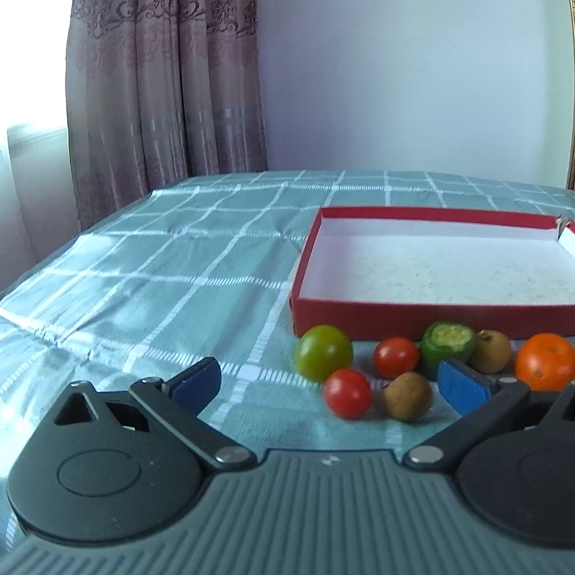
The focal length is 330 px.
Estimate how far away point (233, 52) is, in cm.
105.3
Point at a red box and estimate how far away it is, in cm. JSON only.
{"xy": [379, 272], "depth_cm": 30.3}
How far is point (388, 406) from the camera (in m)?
0.164
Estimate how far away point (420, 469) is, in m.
0.057
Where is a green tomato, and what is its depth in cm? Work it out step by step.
Pixel: (323, 352)
Edge pixels: (295, 369), (346, 337)
Apparent span = sqrt((346 - 295)^2 + (369 - 337)^2) = 60 px
Real span: about 3.6 cm
Distance from the camera = focal length * real span / apparent span = 330 * 3.6 / 60 = 19.8 cm
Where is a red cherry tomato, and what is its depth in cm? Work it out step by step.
Pixel: (347, 390)
Edge pixels: (331, 410), (364, 376)
Apparent span = sqrt((364 - 331)^2 + (410 - 376)^2) = 47 px
Real span: about 2.5 cm
Distance from the camera = focal length * real span / apparent span = 330 * 2.5 / 47 = 17.6 cm
